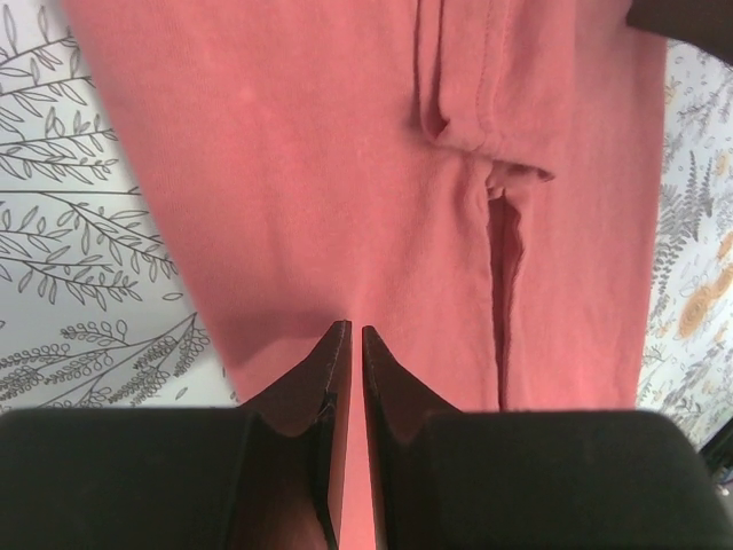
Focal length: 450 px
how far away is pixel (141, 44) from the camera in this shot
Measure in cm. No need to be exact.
about 11 cm
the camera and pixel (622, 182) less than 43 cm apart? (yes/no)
yes
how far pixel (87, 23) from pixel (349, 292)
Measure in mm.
about 111 mm
